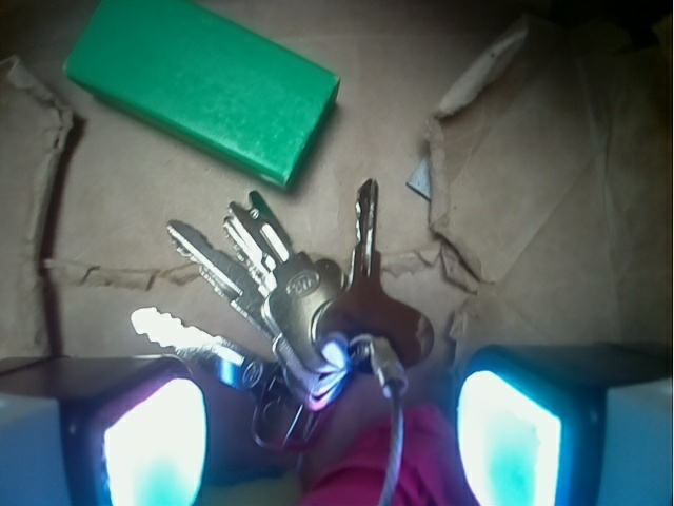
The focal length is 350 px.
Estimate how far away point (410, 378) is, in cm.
9.1
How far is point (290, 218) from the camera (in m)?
0.09
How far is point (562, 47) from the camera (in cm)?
9.4
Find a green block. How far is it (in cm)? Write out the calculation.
Position in the image: (170, 62)
Endpoints: (174, 134), (230, 21)
Span in pixels = √((230 - 174)² + (134 - 21)²) = 126 px
Actual span ≈ 3.0 cm
Depth = focal length × actual span / span in pixels = 350 × 3.0 / 126 = 8.3 cm
